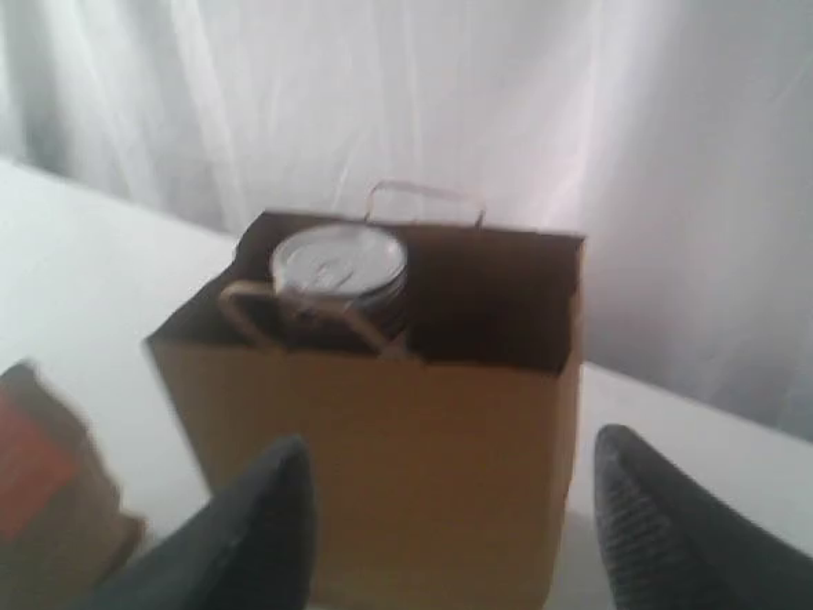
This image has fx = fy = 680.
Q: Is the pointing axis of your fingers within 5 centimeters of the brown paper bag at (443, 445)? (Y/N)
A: N
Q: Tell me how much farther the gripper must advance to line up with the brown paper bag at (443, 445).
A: 19.5 centimeters
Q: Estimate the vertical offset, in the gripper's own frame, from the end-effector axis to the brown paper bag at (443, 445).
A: down by 11.3 centimeters
